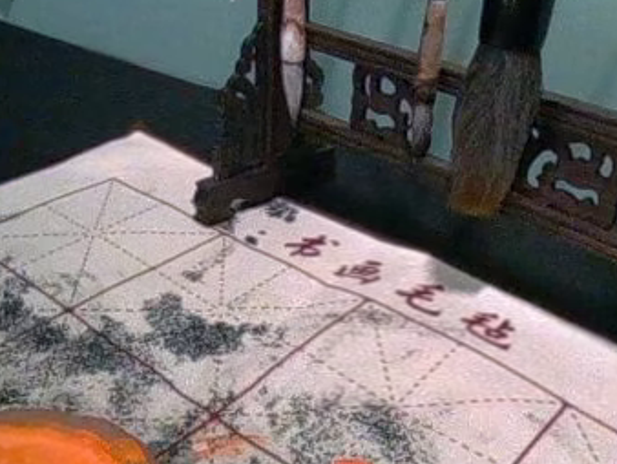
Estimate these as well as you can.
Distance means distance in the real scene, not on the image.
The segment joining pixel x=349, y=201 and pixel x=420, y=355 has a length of 5.7 in.
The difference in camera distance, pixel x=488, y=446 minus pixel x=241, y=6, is -11.2 in.
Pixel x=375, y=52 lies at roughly 13.4 in from the camera.
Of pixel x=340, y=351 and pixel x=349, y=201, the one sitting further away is pixel x=349, y=201.
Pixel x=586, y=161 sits 11.3 in from the camera.
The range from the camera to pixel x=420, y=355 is 12.0 in.
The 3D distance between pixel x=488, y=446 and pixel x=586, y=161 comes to 4.7 in.
